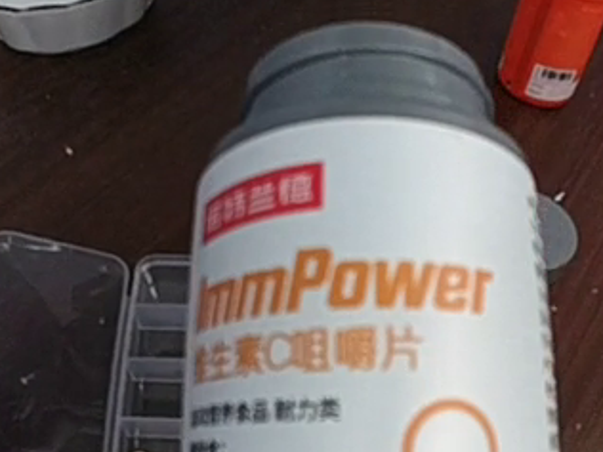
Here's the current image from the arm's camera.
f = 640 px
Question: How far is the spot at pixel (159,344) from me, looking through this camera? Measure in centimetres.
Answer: about 26.9 cm

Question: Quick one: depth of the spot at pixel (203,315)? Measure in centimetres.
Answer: about 7.8 cm

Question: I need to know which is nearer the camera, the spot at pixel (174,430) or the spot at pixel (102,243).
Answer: the spot at pixel (174,430)

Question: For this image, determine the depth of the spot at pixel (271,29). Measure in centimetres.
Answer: about 42.2 cm

